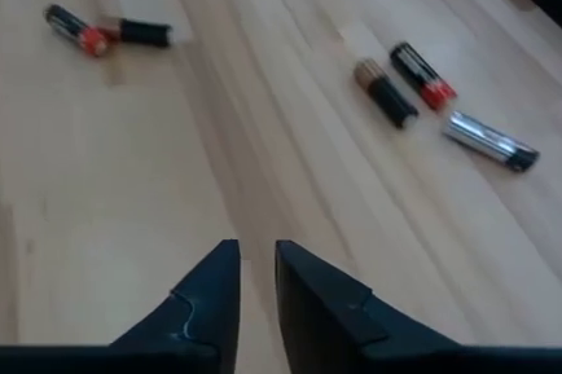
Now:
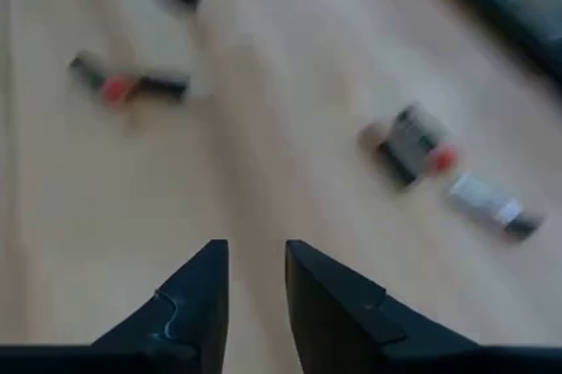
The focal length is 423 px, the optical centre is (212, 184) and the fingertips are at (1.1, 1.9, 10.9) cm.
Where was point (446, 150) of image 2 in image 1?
[441, 87]
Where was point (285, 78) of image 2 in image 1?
[270, 18]
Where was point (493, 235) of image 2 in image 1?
[493, 169]
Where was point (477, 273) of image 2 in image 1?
[476, 208]
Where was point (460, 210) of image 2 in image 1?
[458, 146]
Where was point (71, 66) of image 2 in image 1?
[46, 16]
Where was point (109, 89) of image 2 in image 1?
[87, 38]
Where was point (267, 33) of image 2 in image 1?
out of view
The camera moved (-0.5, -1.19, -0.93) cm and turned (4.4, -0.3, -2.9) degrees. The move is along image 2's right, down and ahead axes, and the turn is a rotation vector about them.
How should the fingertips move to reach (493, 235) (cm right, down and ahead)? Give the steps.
Match in image 1: (493, 169)
Lens distortion: small, but the shift is too small to rely on once the turn is undone
Depth ≈ 24.1 cm
Right of the camera ≈ 16.2 cm
Down from the camera ≈ 2.9 cm
From the fingertips = (right, down, depth) − fingertips = (16.2, 2.9, 24.1) − (1.1, 1.9, 10.9) = (15.1, 1.0, 13.2) cm
Between the fingers? no
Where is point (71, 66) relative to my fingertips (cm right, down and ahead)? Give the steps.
Match in image 1: (46, 16)
Lens distortion: small
With the camera's turn undone = (46, 16) rotated by (-4.4, 0.3, 2.9) degrees = (61, 45)
Parallax in y = 45 − 66 = -21 px
Pixels from centre = 45 − 184 = -139 px
Depth = (focal length × move down − pixels from centre × move ahead) ÷ parallax = (423 × (-1.19) − (-139) × (-0.93)) ÷ (-21) = (-503.37 − 129.27) ÷ (-21) = -632.64 ÷ (-21) = 30.1 cm
Right of the camera = (x − centre x) × depth ÷ focal length = (71 − 212) × 30.1 ÷ 423 = -10.0 cm
Down from the camera = (y − centre y) × depth ÷ focal length = (66 − 184) × 30.1 ÷ 423 = -8.4 cm
From the fingertips = (right, down, depth) − fingertips = (-10.0, -8.4, 30.1) − (1.1, 1.9, 10.9) = (-11.1, -10.3, 19.2) cm
Between the fingers? no
